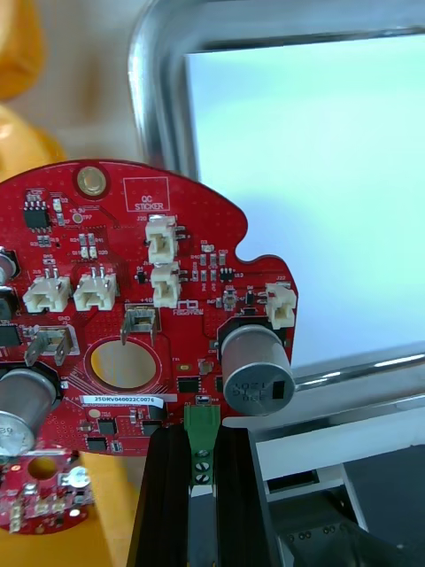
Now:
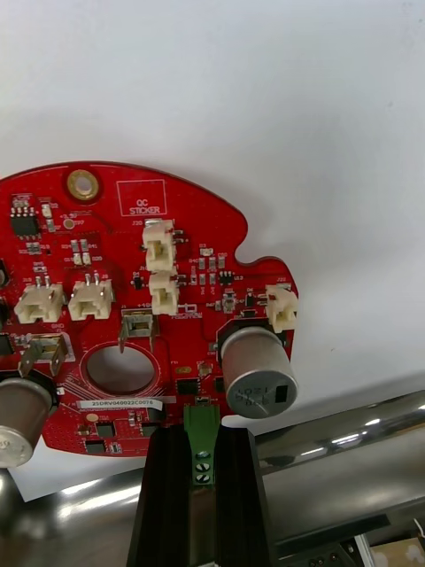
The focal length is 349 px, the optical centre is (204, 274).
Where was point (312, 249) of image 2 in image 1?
[370, 275]
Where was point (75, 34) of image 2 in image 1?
[304, 195]
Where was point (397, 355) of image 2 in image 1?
[403, 331]
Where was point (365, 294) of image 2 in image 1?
[390, 298]
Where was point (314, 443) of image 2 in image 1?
[362, 373]
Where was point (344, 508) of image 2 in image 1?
[378, 399]
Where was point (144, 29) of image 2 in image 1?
[325, 194]
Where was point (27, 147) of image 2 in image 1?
[278, 229]
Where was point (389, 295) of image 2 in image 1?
[400, 300]
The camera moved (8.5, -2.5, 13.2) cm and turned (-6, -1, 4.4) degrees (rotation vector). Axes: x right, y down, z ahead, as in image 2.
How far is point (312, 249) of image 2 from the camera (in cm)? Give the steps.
Same point in image 1: (370, 275)
Lens distortion: small
Corrected for the turn = (370, 275) rotated by (6, 1, -4.4) degrees = (377, 225)
Shift in x = 377 - 312 = 65 px
Pixels from centre = 377 - 204 = 173 px
Depth = (focal length * move right - pixels from centre * move ahead) / shift = (349 * 8.5 - 173 * 13.2) / 65 = (2966.5 - 2283.6) / 65 = 682.9 / 65 = 10.5 cm
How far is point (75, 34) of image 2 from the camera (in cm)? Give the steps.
Same point in image 1: (304, 195)
Lens distortion: too large to triangulate
Depth by eye: about 6.9 cm
